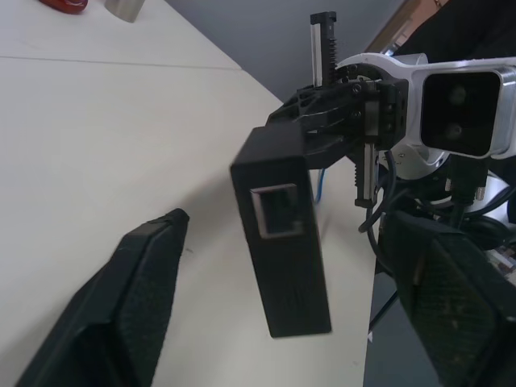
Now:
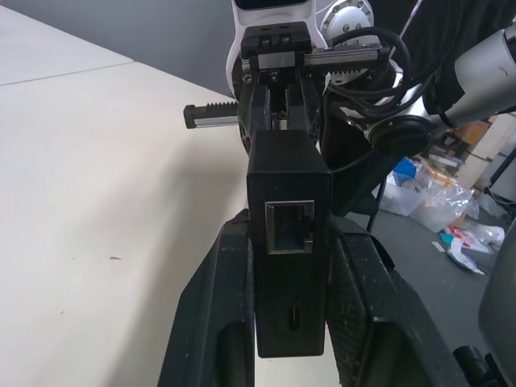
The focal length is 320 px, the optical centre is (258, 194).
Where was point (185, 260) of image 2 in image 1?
[241, 273]
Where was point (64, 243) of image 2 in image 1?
hidden
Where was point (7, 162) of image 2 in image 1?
[128, 135]
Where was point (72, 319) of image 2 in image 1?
hidden
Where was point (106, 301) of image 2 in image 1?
hidden
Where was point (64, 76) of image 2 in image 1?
[183, 69]
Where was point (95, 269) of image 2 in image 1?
hidden
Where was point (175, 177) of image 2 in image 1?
hidden
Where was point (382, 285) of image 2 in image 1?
on the gripper
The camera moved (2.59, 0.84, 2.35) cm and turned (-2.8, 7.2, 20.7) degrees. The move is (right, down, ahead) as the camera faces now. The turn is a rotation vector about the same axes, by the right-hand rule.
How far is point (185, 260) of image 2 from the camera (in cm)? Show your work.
In image 1: (241, 273)
Lens distortion: small
With the camera's turn undone = (241, 273) rotated by (2.8, -7.2, -20.7) degrees = (228, 266)
Parallax in x = 228 − 185 = 43 px
Pixels from centre = 228 − 258 = -30 px
Depth = (focal length × move right − pixels from centre × move ahead) ÷ parallax = (320 × 2.59 − (-30) × 2.35) ÷ 43 = (828.8 − (-70.5)) ÷ 43 = 899.3 ÷ 43 = 20.9 cm
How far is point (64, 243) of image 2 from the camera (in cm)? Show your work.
In image 1: hidden, so can't triangulate
Depth by eye ≈ 18.6 cm
